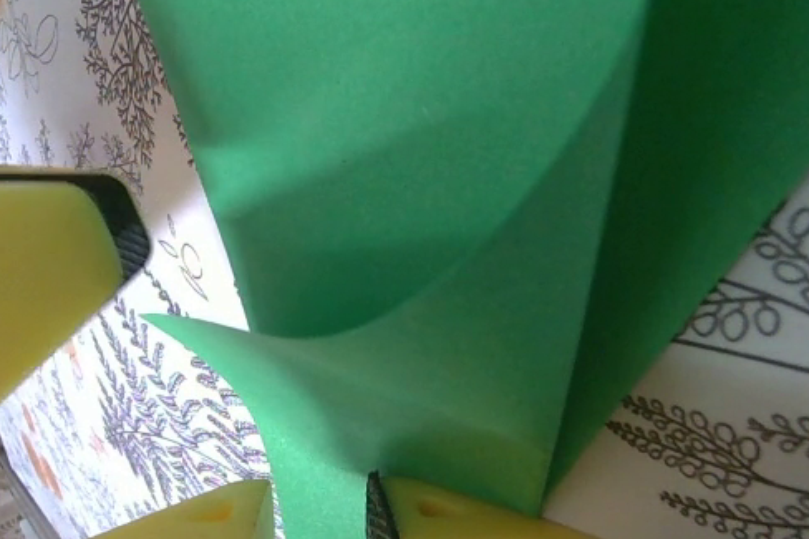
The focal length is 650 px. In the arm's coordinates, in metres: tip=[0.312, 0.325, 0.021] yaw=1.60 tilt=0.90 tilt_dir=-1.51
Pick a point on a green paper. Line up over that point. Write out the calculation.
Green paper: at (415, 57)
Spot straight below the gripper: (364, 482)
Error right in the picture ≈ 0.006 m
Error up in the picture ≈ 0.062 m
Picture right, in the arm's axes = (cos(yaw), sin(yaw)) = (cos(1.60), sin(1.60)) = (-0.029, 1.000)
Picture up, in the arm's axes = (-sin(yaw), cos(yaw)) = (-1.000, -0.029)
Move = error right × picture right + error up × picture up = 0.006 × (-0.029, 1.000) + 0.062 × (-1.000, -0.029) = (-0.062, 0.004) m
Goal = tip + move = (0.312, 0.325) + (-0.062, 0.004) = (0.250, 0.329) m
Length of the move = √((-0.062)² + 0.004²) = 0.062 m
Lined up already (within 0.02 m)? 0.062 ≥ 0.02, so no
